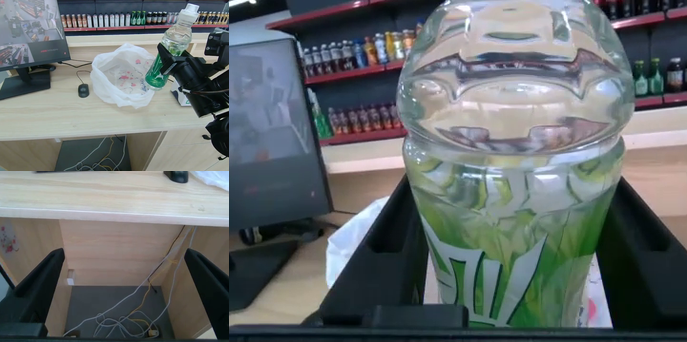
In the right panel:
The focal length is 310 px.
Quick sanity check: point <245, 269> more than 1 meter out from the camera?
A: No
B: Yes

A

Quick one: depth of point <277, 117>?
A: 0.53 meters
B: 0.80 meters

A

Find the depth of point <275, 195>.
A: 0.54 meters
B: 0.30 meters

A

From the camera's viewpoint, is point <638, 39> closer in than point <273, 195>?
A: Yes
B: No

B

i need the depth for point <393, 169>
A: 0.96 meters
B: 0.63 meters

B

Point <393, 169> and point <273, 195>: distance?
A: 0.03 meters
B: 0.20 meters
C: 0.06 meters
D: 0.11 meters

B

